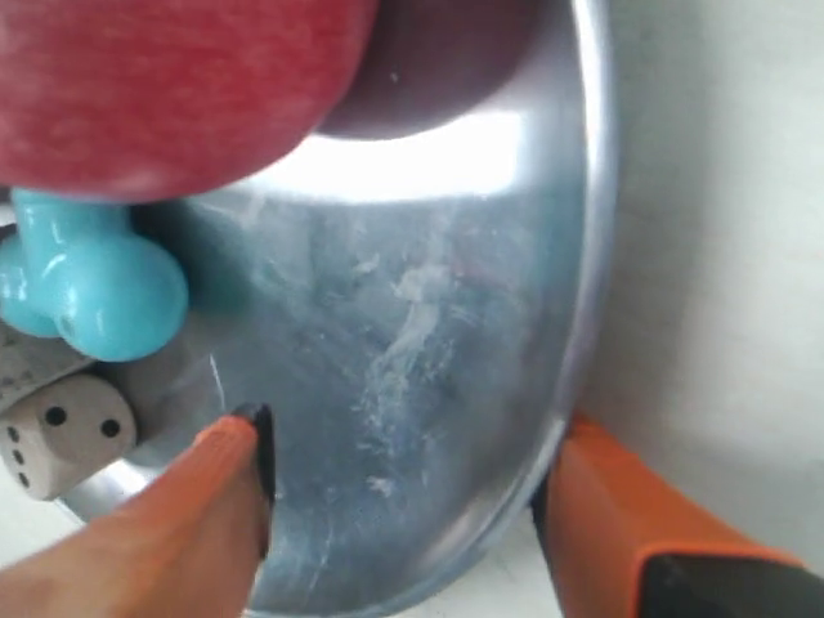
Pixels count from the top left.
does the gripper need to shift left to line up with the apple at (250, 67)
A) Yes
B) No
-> A
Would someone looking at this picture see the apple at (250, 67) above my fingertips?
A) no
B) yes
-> B
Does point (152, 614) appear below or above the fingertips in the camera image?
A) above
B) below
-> B
